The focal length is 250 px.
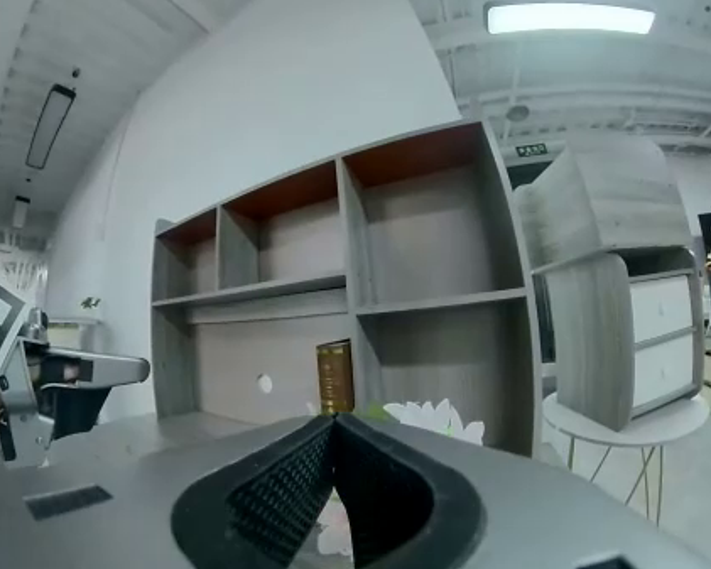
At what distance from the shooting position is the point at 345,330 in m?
0.54

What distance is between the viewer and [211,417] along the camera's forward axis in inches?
24.21

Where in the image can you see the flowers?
(433, 419)

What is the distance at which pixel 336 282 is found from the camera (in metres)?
0.49

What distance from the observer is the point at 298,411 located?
1.819 feet

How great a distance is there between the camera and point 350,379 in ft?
1.25

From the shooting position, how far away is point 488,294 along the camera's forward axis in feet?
1.11

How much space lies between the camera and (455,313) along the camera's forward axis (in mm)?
474

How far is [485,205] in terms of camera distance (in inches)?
18.41
